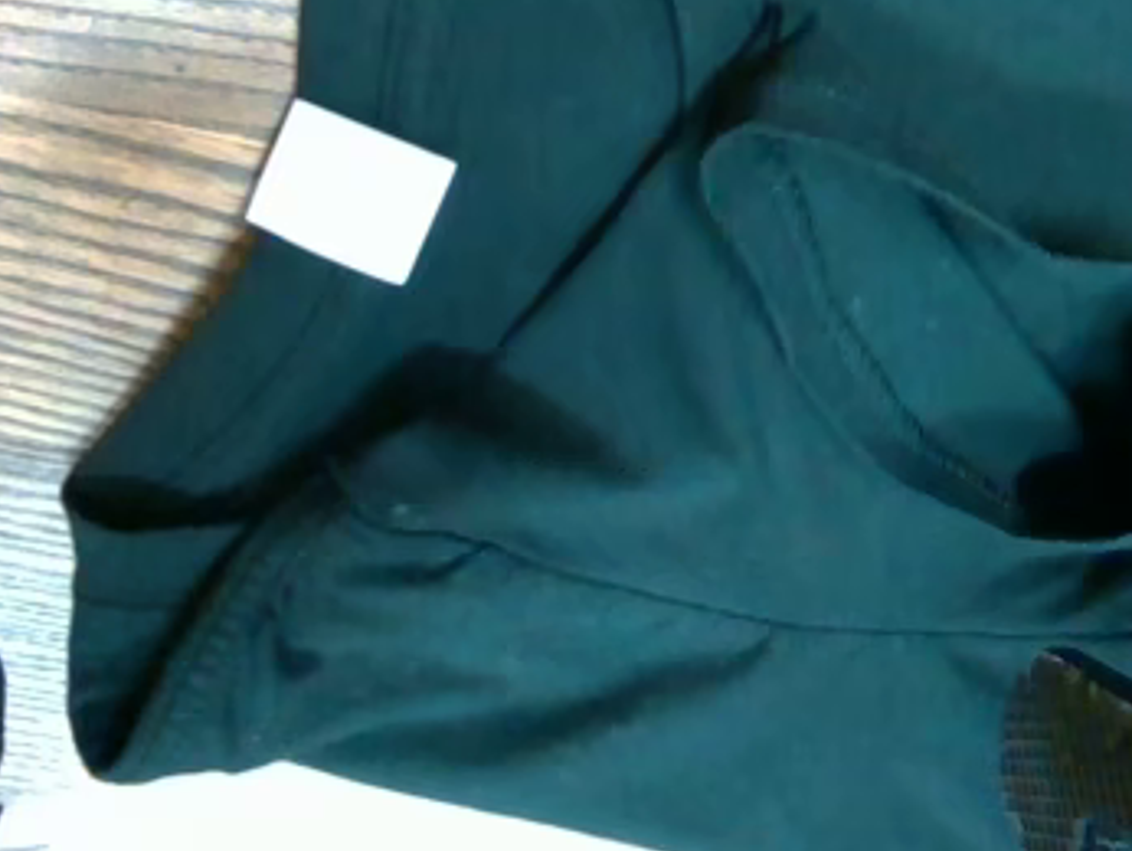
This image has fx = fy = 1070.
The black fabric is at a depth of 239 mm.
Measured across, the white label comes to 35 mm.
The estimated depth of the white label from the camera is 216 mm.
